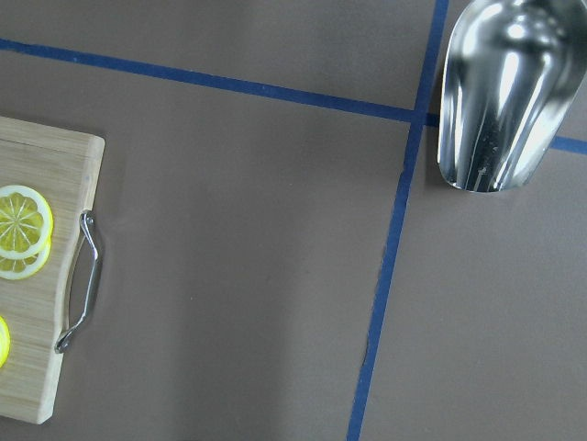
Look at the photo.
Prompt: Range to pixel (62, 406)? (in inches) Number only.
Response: 14.2

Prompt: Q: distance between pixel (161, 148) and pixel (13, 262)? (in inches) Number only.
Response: 5.9

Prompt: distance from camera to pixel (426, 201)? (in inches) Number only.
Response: 13.4

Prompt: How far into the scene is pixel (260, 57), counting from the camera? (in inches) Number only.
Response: 13.7

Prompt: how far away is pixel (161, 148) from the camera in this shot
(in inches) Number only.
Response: 13.9

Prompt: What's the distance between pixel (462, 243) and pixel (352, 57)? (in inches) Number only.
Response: 6.8

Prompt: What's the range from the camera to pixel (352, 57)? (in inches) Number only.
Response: 13.5

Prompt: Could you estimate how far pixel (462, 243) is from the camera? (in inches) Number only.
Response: 13.3

